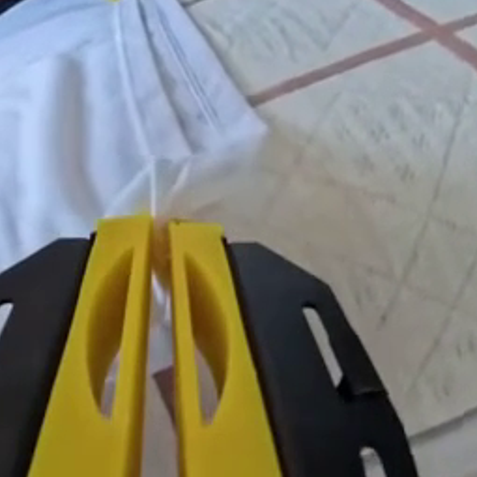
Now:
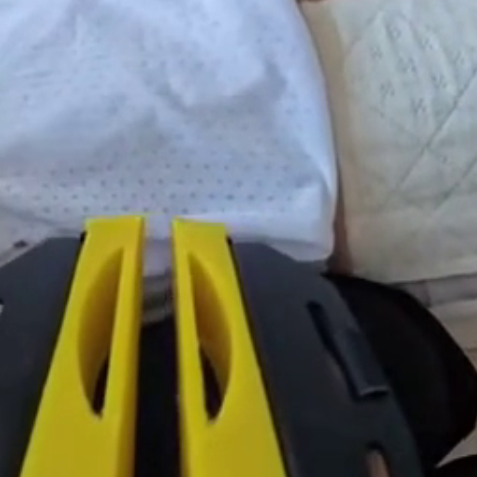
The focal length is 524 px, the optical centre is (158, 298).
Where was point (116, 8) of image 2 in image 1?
out of view
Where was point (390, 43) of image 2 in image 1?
out of view
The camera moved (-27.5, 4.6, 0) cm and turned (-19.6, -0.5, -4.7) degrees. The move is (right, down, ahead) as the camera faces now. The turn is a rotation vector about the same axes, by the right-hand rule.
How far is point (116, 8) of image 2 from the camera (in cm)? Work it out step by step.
Same point in image 1: out of view, so can't triangulate
Depth ~ 30.5 cm
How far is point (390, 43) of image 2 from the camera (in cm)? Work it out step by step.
Same point in image 1: out of view, so can't triangulate
Depth ~ 25.4 cm
